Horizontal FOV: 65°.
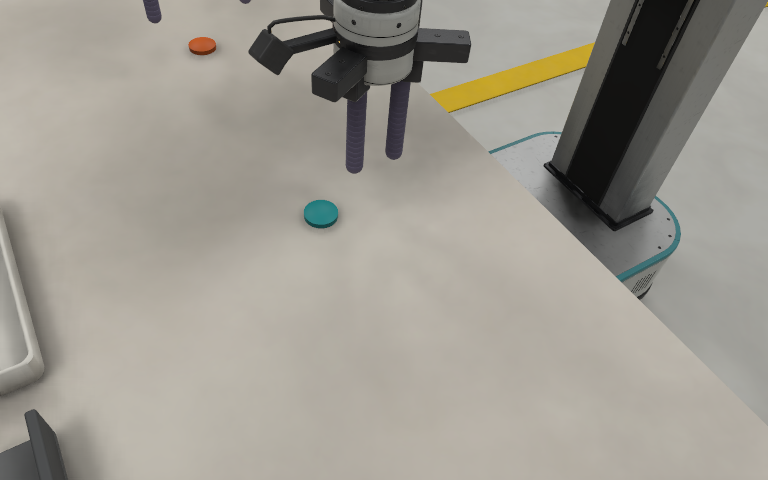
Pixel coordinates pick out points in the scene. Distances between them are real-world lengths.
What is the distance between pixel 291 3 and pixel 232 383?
630 millimetres

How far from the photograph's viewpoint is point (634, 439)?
1.623 feet

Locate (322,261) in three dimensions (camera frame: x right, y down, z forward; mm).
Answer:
(-61, 21, 593)

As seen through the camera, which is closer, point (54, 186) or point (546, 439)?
point (546, 439)

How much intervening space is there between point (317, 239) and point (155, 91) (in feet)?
1.039

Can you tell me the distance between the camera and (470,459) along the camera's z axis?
47.4 cm

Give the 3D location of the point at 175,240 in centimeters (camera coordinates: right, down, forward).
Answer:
(-20.7, 0.1, 59.7)

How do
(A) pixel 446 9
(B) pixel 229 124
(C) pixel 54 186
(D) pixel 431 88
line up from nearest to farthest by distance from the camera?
(C) pixel 54 186 < (B) pixel 229 124 < (D) pixel 431 88 < (A) pixel 446 9

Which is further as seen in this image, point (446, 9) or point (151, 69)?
point (446, 9)

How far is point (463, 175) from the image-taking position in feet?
2.260

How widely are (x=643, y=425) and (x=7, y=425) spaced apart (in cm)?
51.0

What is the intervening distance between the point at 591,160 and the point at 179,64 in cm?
102.1

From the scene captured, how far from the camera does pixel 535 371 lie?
0.530m

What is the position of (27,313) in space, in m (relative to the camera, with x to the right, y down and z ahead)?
(-0.305, 0.063, 0.516)

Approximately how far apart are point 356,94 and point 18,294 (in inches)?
13.06

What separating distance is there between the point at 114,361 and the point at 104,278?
0.092 meters

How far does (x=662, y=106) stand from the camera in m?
1.232

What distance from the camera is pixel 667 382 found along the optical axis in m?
0.532

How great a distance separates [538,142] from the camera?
5.476ft

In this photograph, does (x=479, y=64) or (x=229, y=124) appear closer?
(x=229, y=124)

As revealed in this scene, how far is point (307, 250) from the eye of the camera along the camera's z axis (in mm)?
601

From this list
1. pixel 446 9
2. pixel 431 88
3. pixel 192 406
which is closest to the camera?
pixel 192 406

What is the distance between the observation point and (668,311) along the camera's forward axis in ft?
5.396
